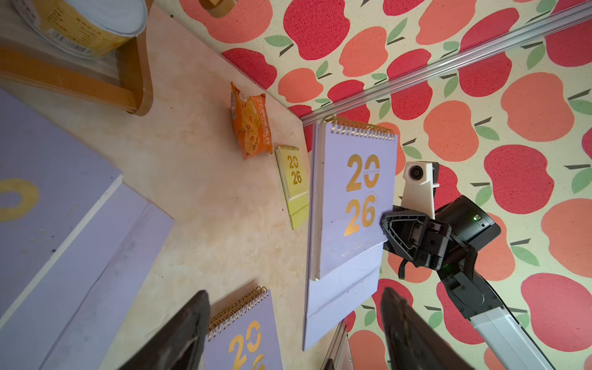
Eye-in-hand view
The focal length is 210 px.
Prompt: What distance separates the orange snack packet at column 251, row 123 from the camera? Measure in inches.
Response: About 15.8 in

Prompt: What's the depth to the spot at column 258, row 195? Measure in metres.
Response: About 0.445 m

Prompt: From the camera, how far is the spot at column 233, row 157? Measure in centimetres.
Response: About 39.4 cm

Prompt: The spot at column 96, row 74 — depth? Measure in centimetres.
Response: About 22.1 cm

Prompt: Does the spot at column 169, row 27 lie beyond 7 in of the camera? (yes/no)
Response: Yes

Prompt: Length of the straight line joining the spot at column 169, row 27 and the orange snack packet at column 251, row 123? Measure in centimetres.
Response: About 18.2 cm

